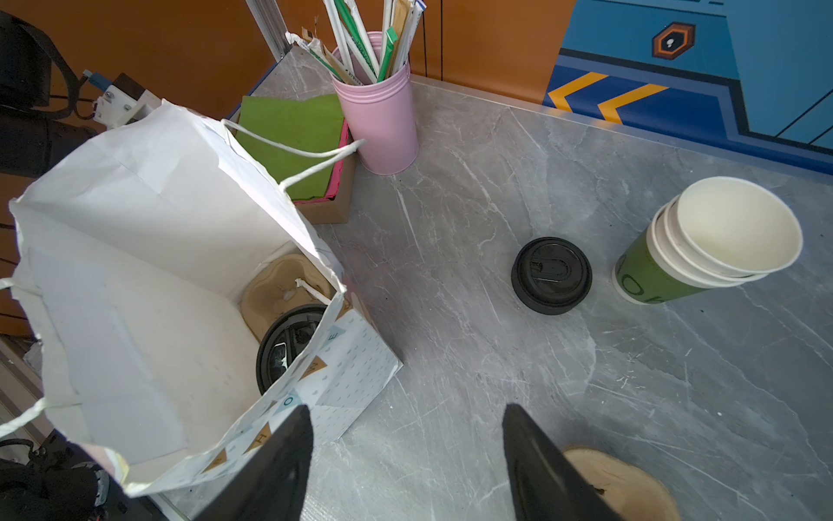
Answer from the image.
Q: Tell me the name of whichever is closer to the gripper's fingertips, the takeout coffee or the loose black plastic lid.
A: the takeout coffee
Q: Seen from the wrist camera, is moving the white paper gift bag seen at (135, 226) toward the loose black plastic lid a move to the right or to the left?
A: right
Q: To drag the white paper gift bag seen at (135, 226) across to the takeout coffee, does it go up or down in the image?
A: down
Q: Moving the gripper 40 centimetres ahead, are its fingertips left short of the white paper gift bag seen at (135, 226)?
A: no
